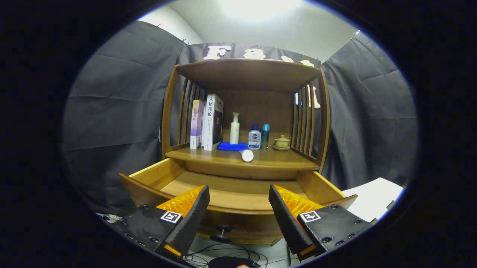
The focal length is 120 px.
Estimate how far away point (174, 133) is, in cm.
83.5
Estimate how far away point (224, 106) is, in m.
0.689
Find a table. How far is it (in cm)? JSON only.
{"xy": [283, 159], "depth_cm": 42.5}
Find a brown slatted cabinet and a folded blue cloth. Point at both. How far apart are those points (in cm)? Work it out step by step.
Brown slatted cabinet: pixel (246, 112), depth ~ 67.9 cm
Folded blue cloth: pixel (233, 146), depth ~ 53.2 cm
Difference in the image plane ~ 22.3 cm
Depth difference = 67.9 - 53.2 = 14.7 cm
Total distance = sqrt(difference in the image plane**2 + depth difference**2) = sqrt(22.3**2 + 14.7**2) = 26.7 cm
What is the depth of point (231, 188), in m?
0.391
